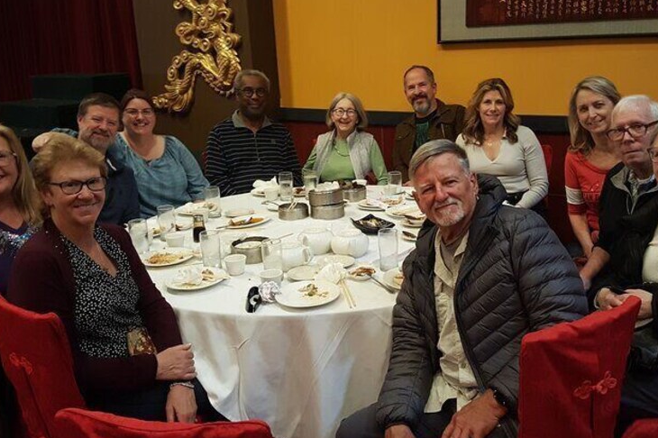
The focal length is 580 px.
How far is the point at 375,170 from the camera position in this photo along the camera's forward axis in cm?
359

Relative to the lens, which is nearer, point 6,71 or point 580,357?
point 580,357

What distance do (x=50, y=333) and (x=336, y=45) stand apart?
351 cm

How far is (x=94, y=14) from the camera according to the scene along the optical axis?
5559 millimetres

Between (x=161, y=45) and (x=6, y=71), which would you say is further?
(x=6, y=71)

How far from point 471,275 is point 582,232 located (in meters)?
1.44

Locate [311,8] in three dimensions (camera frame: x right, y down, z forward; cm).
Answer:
(-13, -161, 442)

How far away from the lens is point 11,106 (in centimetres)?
511

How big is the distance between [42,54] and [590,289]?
6095 millimetres

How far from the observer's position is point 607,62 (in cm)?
340

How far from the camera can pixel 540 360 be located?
1.13m

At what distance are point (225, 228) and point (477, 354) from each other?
1291 millimetres

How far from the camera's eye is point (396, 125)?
4238 millimetres

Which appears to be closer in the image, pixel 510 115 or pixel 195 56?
pixel 510 115

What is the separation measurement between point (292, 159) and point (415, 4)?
1.39 m

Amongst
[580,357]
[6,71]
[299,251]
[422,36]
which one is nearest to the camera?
[580,357]

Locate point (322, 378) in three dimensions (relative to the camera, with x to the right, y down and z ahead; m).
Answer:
(-0.02, 0.47, 1.71)

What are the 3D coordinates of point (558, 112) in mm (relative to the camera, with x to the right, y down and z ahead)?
(1433, -667, 3612)

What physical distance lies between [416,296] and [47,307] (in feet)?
3.31

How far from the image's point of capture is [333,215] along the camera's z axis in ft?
8.27

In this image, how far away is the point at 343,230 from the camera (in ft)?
7.32

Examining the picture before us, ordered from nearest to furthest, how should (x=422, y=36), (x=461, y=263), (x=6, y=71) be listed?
(x=461, y=263)
(x=422, y=36)
(x=6, y=71)

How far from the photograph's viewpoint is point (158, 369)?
68.0 inches
